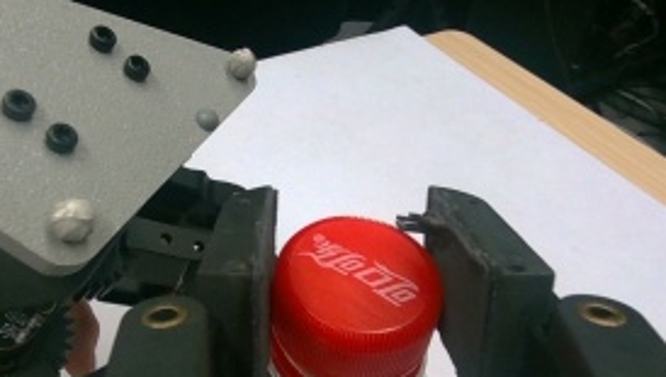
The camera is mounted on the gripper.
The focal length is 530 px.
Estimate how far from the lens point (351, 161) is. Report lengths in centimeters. Approx. 42.2cm
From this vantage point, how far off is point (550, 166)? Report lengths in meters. Approx. 0.452m
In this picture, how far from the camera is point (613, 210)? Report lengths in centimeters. Approx. 42.2cm
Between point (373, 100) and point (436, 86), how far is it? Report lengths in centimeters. Approx. 7.3cm
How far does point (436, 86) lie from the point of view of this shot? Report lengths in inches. Approx. 20.5in
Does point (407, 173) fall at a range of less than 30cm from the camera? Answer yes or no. No
